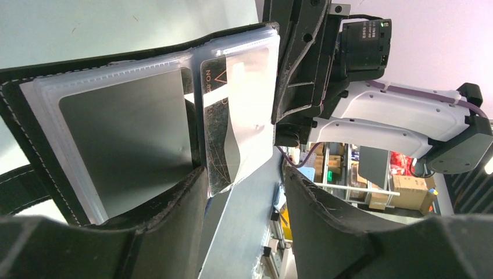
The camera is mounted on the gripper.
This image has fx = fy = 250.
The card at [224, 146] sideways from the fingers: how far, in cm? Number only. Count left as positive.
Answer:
+1.3
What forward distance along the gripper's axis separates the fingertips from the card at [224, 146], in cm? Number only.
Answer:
1.6
